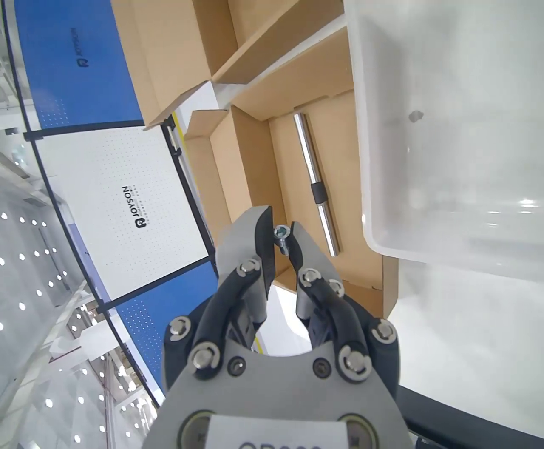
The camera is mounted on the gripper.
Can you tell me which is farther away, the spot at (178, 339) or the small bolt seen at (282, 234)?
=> The small bolt seen at (282, 234).
